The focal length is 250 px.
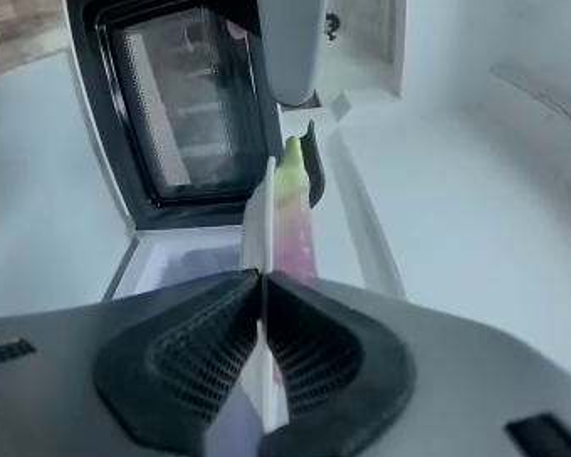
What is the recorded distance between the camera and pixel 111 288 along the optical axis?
32.5 cm

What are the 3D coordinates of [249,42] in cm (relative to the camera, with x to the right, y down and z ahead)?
(-3.7, -18.9, 21.3)

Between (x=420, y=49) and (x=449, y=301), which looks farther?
(x=420, y=49)

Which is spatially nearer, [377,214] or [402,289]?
[402,289]

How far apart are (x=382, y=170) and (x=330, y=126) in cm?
80.0

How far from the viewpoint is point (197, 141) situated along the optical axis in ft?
0.96

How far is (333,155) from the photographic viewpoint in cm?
222.9

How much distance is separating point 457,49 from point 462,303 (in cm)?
222.0

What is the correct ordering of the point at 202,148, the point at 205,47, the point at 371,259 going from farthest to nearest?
the point at 371,259 > the point at 202,148 > the point at 205,47

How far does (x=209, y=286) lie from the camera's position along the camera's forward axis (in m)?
0.10

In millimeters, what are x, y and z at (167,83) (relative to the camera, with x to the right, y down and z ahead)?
(-142, -165, 246)

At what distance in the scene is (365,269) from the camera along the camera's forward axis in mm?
1536

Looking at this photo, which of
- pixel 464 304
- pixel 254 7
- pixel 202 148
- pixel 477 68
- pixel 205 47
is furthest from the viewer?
pixel 477 68

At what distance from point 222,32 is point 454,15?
2618mm

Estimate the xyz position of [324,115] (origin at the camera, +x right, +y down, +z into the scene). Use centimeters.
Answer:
(43.0, -115.9, 244.7)

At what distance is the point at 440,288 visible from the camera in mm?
1245

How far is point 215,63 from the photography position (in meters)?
0.23

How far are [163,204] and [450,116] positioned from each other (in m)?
2.86

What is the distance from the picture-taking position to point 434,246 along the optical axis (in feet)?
4.59

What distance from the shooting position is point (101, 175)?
30.1cm

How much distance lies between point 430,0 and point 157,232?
102.76 inches

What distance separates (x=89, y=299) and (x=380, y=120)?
2597mm
